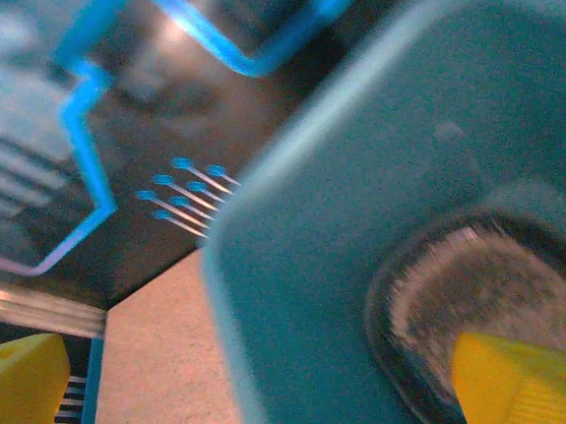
> Is the plates seen at x=468, y=301 less than 160 millimetres away from the gripper tips or not? Write 1 for yes and 0 for no.
0
